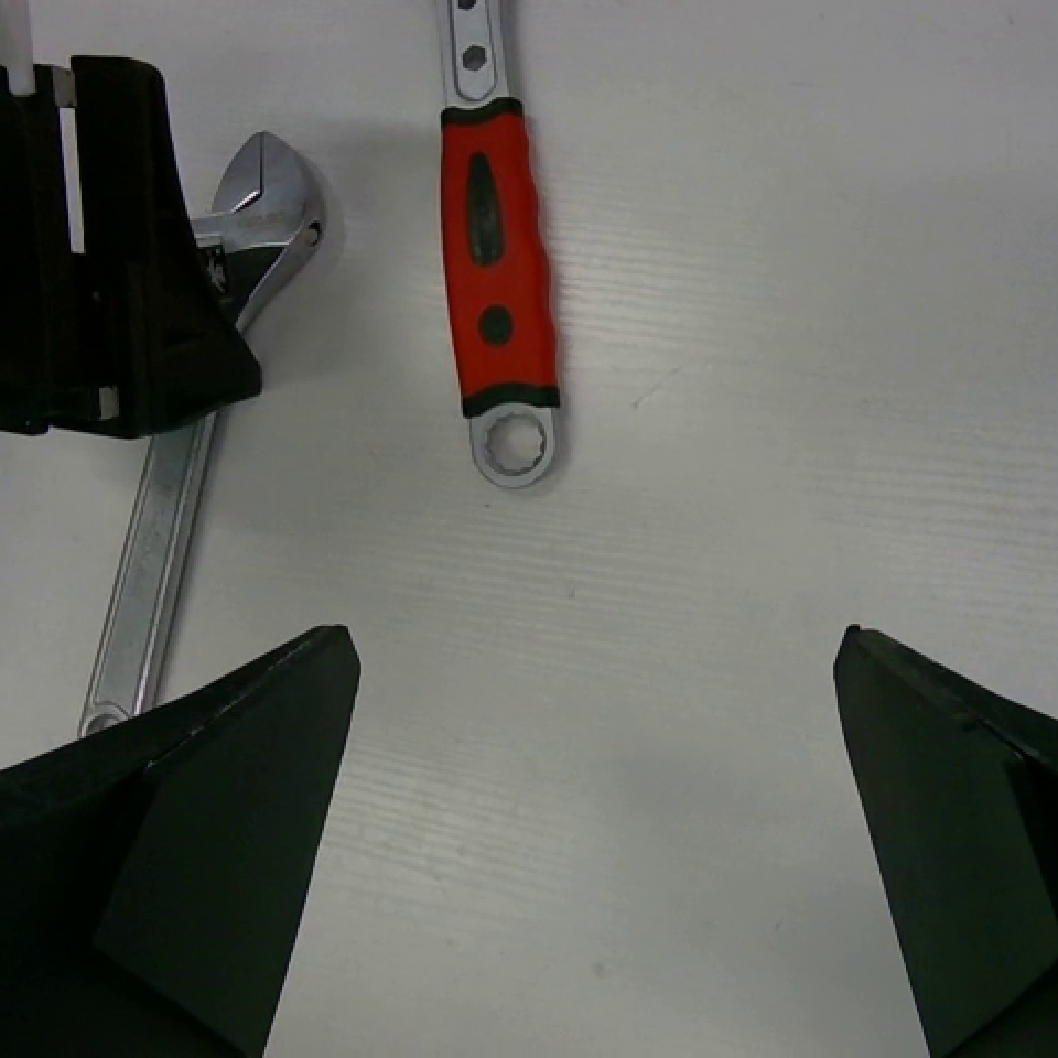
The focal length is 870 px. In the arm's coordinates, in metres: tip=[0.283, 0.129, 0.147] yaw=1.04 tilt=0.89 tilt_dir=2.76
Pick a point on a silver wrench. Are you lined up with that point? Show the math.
Silver wrench: pixel (261, 232)
Going straight down, the gripper lands at: (675, 597)
Offset right in the picture ≈ -0.149 m
Offset up in the picture ≈ 0.132 m
Picture right, in the arm's axes = (cos(yaw), sin(yaw)) = (cos(1.04), sin(1.04)) = (0.506, 0.862)
Picture up, in the arm's axes = (-sin(yaw), cos(yaw)) = (-0.862, 0.506)
Move = offset right × picture right + offset up × picture up = -0.149 × (0.506, 0.862) + 0.132 × (-0.862, 0.506) = (-0.189, -0.062) m
Target = tip + move = (0.283, 0.129) + (-0.189, -0.062) = (0.094, 0.067) m
Distance to move = √((-0.189)² + (-0.062)²) = 0.199 m
Lined up (within 0.02 m)? 0.199 ≥ 0.02, so no
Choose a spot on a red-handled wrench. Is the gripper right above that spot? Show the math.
Red-handled wrench: pixel (492, 241)
Going straight down, the gripper lands at: (675, 597)
Offset right in the picture ≈ -0.060 m
Offset up in the picture ≈ 0.119 m
Picture right, in the arm's axes = (cos(yaw), sin(yaw)) = (cos(1.04), sin(1.04)) = (0.506, 0.862)
Picture up, in the arm's axes = (-sin(yaw), cos(yaw)) = (-0.862, 0.506)
Move = offset right × picture right + offset up × picture up = -0.060 × (0.506, 0.862) + 0.119 × (-0.862, 0.506) = (-0.133, 0.008) m
Target = tip + move = (0.283, 0.129) + (-0.133, 0.008) = (0.150, 0.137) m
Distance to move = √((-0.133)² + 0.008²) = 0.133 m
Lined up (within 0.02 m)? 0.133 ≥ 0.02, so no
